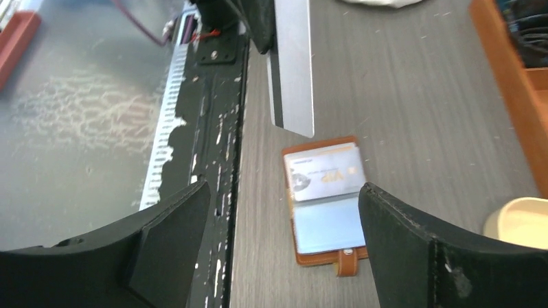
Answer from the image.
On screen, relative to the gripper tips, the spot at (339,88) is higher.
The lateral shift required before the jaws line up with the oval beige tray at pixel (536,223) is 28.3 centimeters right.
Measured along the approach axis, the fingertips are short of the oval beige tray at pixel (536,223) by 6.8 centimeters.
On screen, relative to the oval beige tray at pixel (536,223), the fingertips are higher.
